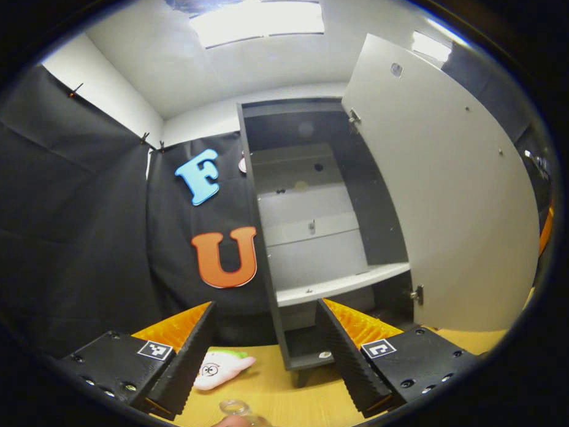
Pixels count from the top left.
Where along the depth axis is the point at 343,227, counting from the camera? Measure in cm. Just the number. 70.3
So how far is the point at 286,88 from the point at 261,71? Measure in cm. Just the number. 39.8
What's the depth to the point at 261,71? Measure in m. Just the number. 1.544
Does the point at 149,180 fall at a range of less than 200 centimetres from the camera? Yes
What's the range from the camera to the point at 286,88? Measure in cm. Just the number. 184.6
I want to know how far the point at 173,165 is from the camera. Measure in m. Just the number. 1.006
